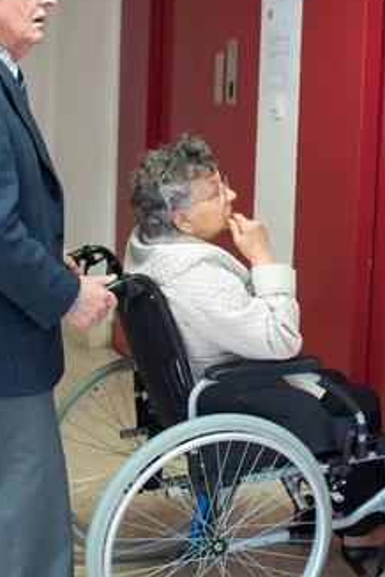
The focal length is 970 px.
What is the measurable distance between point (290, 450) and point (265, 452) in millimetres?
121

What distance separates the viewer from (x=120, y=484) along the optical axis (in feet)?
6.16

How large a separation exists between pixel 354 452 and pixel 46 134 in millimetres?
3421

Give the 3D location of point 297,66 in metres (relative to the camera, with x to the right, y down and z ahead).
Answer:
(0.33, -0.70, 3.03)

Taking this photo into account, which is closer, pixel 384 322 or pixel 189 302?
pixel 189 302

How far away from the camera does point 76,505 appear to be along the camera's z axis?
283 centimetres

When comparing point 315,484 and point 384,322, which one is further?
point 384,322

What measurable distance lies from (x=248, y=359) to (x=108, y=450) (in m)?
1.34

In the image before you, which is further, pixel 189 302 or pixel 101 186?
pixel 101 186

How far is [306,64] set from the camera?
117 inches

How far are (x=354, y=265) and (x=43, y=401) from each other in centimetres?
123

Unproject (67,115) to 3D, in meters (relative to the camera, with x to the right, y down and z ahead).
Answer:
(-0.64, -0.89, 4.90)

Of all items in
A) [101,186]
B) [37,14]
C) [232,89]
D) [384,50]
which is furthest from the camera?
[101,186]

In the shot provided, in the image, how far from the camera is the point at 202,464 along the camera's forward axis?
2037 mm

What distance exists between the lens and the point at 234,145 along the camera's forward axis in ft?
11.4

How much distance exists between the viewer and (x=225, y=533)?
212 centimetres

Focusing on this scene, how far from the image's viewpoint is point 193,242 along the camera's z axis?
82.8 inches

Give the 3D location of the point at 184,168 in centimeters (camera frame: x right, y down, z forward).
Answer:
(-2, -26, 208)

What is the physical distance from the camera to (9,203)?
1.68 m

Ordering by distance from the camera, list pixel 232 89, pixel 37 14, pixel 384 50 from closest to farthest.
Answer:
1. pixel 37 14
2. pixel 384 50
3. pixel 232 89

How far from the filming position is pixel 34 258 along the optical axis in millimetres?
1709

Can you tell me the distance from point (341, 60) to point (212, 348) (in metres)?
1.13

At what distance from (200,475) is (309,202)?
3.92 ft
